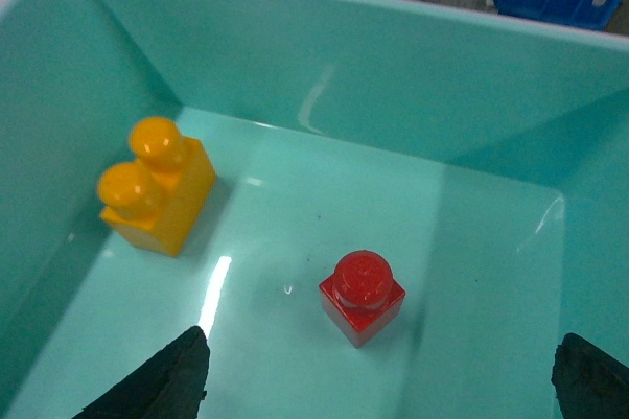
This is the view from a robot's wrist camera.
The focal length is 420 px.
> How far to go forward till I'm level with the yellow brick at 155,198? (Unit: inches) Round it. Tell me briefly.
The approach depth from the fingertips to the yellow brick at 155,198 is about 5 in.
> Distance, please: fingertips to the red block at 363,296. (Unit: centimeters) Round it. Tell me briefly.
Measured at the fingertips, my distance to the red block at 363,296 is 8 cm.
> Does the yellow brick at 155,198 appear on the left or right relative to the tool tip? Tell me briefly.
To reach the yellow brick at 155,198, the hand has to go left.
